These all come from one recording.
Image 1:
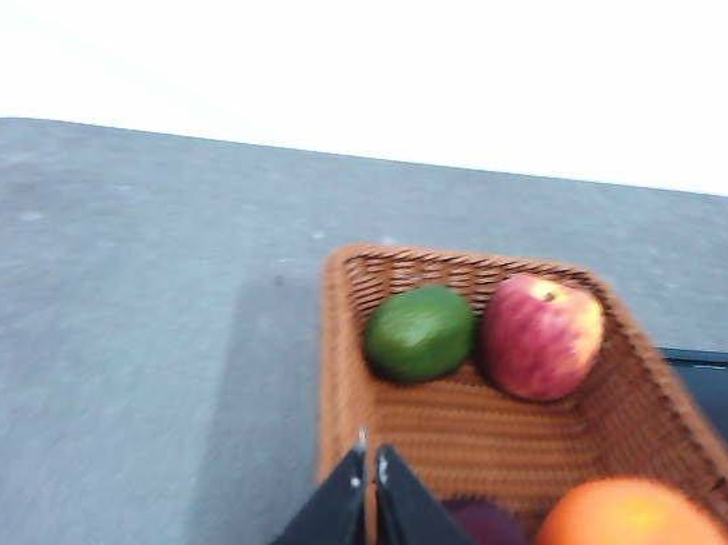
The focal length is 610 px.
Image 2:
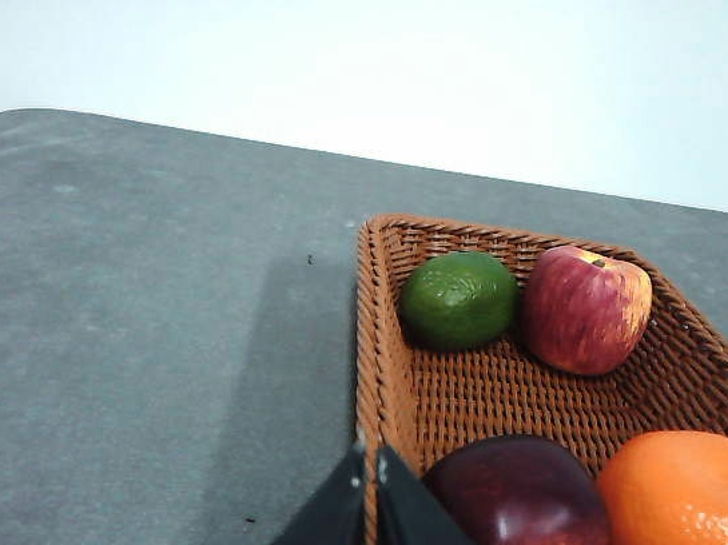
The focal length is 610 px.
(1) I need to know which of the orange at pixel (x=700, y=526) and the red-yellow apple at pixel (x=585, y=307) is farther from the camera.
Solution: The red-yellow apple.
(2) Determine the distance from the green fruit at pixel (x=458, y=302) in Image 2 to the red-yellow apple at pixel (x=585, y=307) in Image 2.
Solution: 69 mm.
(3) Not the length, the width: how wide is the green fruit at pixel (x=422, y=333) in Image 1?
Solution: 69 mm.
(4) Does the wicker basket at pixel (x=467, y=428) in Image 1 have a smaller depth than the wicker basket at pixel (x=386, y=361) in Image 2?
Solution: No.
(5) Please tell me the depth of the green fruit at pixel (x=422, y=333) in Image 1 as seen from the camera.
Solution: 352 mm.
